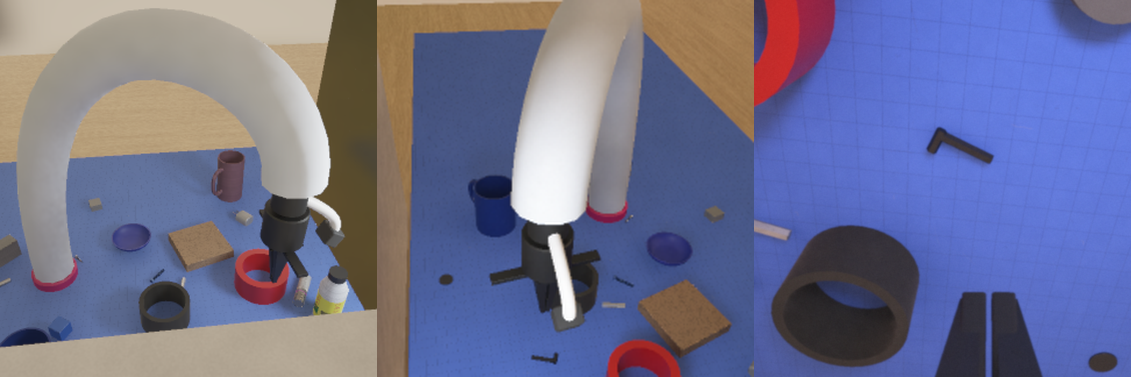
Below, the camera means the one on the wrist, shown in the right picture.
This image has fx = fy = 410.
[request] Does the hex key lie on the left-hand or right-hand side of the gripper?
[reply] left
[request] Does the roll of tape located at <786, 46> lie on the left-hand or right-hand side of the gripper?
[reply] left
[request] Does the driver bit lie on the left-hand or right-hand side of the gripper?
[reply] left
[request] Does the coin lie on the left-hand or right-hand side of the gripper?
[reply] right
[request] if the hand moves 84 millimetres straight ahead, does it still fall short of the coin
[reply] yes
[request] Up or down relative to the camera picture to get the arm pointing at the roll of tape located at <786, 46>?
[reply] up
